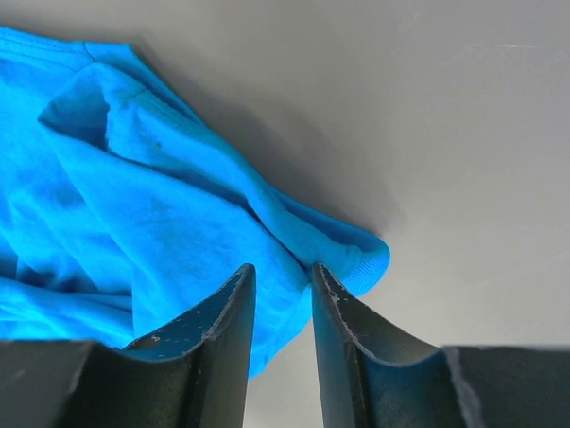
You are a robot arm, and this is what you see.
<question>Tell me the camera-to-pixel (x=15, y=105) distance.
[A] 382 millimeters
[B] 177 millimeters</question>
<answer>[B] 177 millimeters</answer>
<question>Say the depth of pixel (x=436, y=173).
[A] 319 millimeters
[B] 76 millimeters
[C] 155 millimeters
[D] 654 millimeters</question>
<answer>[C] 155 millimeters</answer>
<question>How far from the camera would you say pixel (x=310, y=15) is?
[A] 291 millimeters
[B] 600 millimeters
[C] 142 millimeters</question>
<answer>[C] 142 millimeters</answer>
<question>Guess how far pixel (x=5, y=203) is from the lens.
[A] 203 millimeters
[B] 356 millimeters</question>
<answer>[A] 203 millimeters</answer>
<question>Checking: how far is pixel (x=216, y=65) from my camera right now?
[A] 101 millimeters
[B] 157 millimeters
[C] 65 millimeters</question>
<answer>[B] 157 millimeters</answer>
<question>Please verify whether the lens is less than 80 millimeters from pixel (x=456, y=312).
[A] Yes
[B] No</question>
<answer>[B] No</answer>
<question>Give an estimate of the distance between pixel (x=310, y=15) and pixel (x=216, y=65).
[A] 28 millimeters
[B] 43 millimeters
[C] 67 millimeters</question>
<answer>[B] 43 millimeters</answer>
